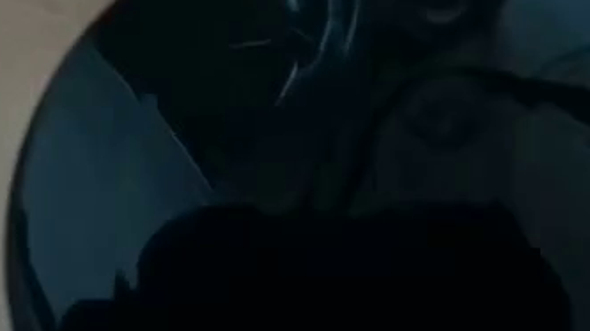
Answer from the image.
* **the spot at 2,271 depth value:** 13.9 cm
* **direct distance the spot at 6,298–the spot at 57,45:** 7.6 cm
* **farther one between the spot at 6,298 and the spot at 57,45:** the spot at 57,45
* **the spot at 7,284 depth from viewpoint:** 13.9 cm
